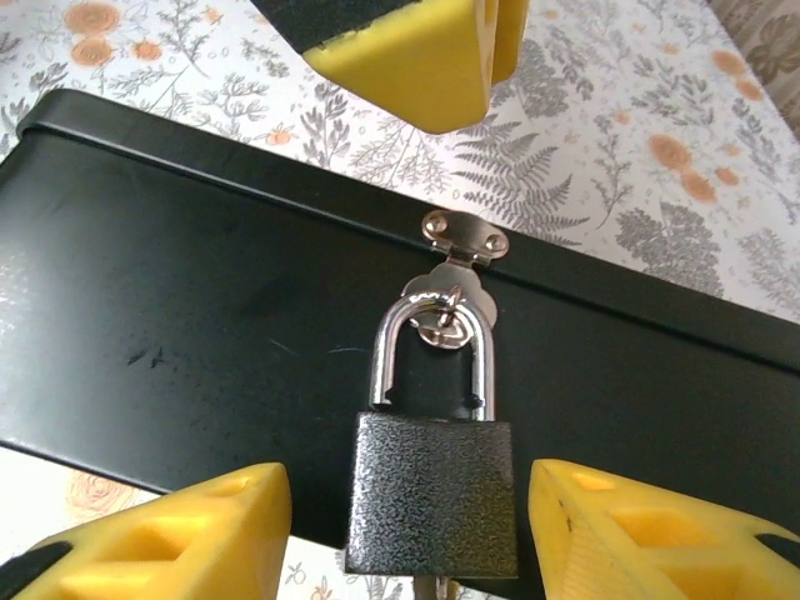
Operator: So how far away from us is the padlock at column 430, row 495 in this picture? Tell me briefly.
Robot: Along the camera's viewing axis, the padlock at column 430, row 495 is 3.5 inches out.
